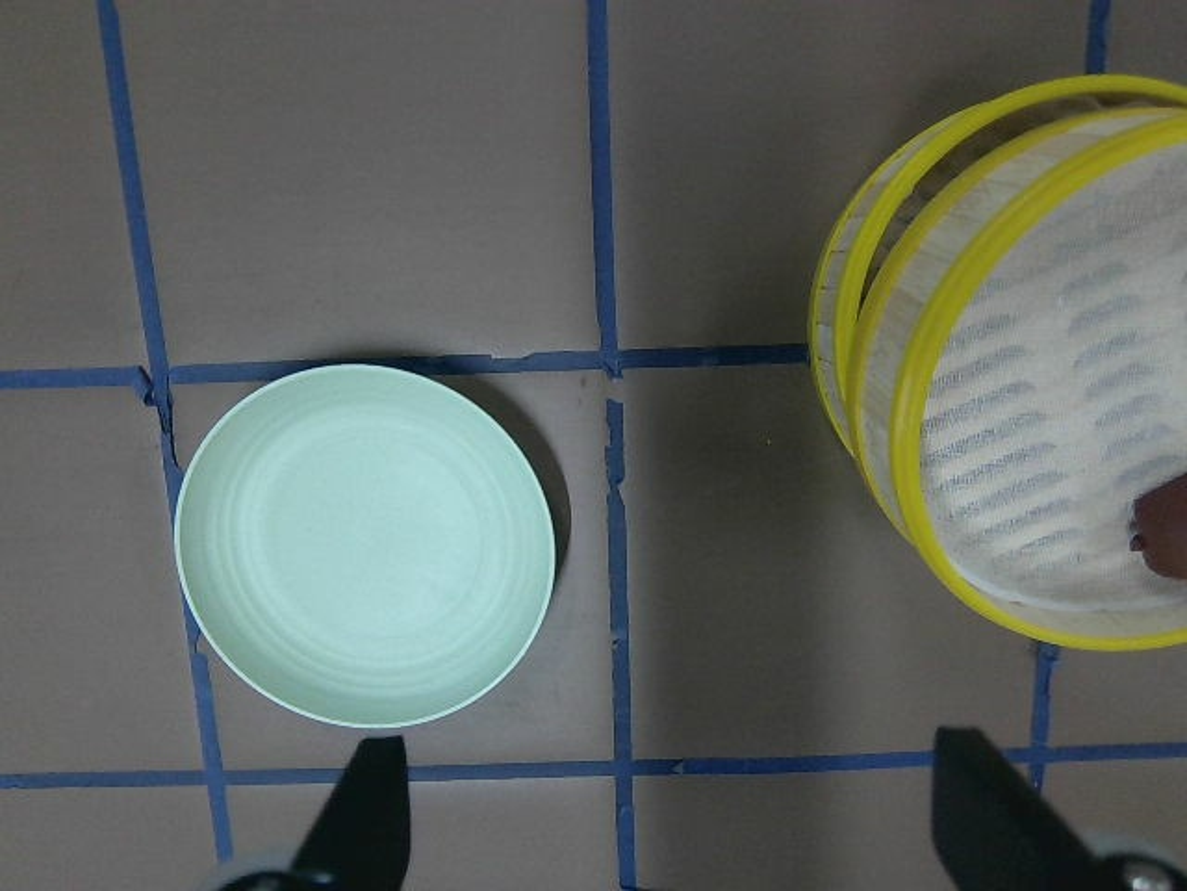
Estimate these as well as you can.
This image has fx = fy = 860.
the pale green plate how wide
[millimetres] 198 mm
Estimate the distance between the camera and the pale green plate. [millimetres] 474 mm
